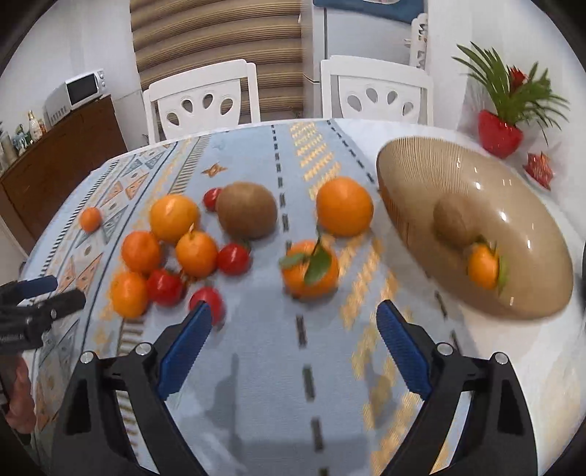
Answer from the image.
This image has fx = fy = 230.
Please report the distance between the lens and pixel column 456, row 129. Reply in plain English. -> Relative to the camera, pixel column 456, row 129 sits at a depth of 512 millimeters.
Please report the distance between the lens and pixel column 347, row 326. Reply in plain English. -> Relative to the camera, pixel column 347, row 326 sits at a depth of 163 millimeters.
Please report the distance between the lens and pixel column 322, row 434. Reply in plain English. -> Relative to the camera, pixel column 322, row 434 sits at a depth of 109 millimeters.
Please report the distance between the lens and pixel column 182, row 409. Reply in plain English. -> Relative to the camera, pixel column 182, row 409 sits at a depth of 117 millimeters.
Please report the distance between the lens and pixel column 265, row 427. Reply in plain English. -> Relative to the camera, pixel column 265, row 427 sits at a depth of 113 millimeters.
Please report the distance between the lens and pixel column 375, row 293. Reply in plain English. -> Relative to the camera, pixel column 375, row 293 sits at a depth of 181 millimeters.
